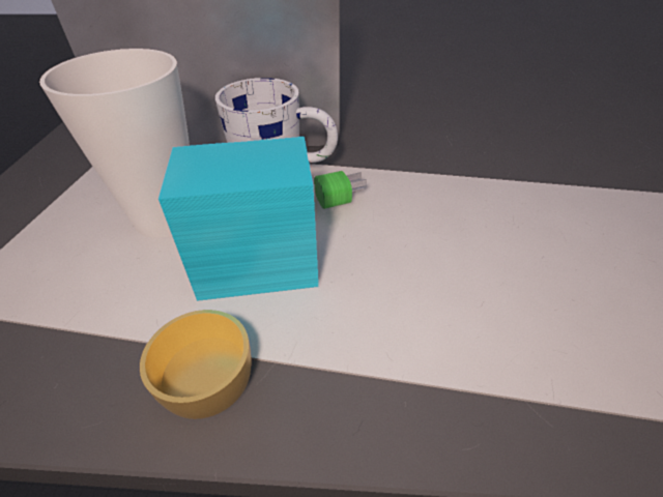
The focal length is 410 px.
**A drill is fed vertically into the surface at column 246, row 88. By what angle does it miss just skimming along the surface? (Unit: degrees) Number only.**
2

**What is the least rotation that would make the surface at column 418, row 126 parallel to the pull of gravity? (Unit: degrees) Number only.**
90

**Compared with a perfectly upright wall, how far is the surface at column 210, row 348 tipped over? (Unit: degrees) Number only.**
90

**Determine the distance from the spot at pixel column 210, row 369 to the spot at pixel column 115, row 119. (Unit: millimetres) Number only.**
176

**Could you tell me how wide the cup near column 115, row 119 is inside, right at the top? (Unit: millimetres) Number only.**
85

